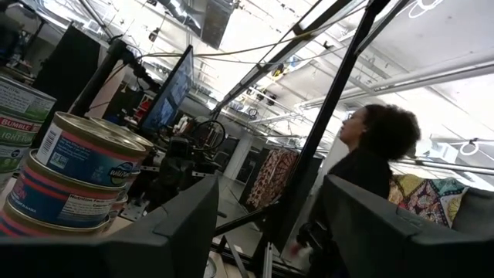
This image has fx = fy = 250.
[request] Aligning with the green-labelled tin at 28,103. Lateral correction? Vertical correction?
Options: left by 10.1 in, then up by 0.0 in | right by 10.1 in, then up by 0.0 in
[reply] left by 10.1 in, then up by 0.0 in
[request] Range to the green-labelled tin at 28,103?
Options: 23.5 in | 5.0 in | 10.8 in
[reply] 10.8 in
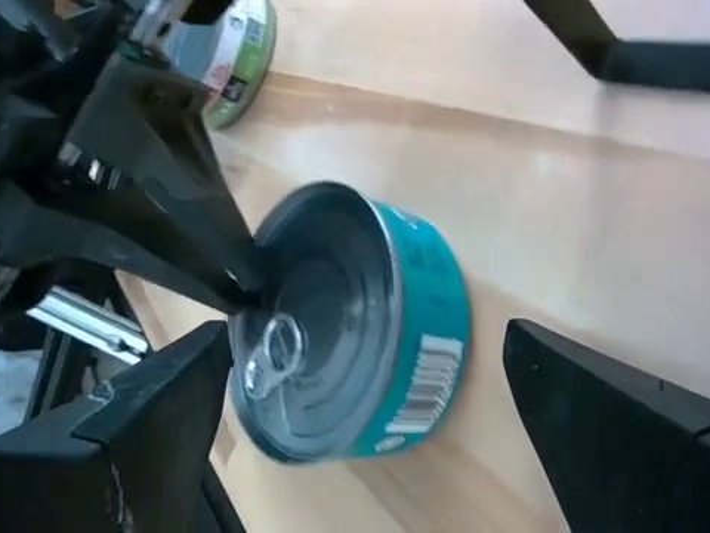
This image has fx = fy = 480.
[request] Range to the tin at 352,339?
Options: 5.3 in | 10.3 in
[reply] 5.3 in
